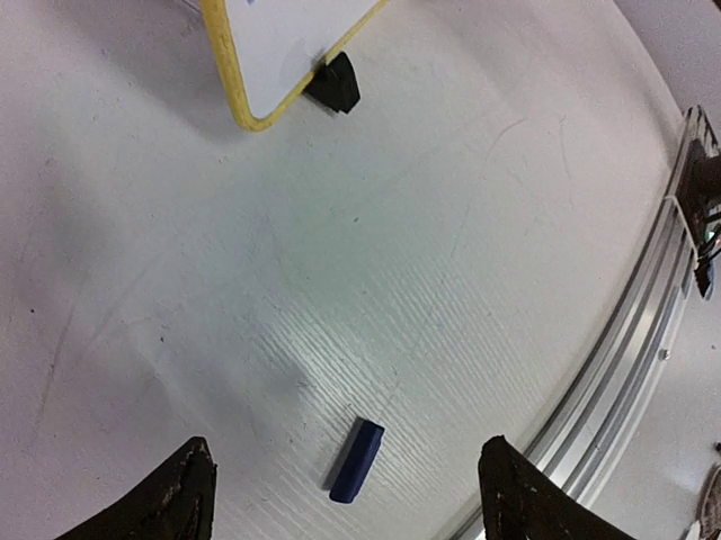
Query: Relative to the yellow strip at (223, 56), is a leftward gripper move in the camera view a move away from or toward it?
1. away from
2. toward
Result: 2.
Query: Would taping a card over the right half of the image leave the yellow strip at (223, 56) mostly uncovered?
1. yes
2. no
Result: 1.
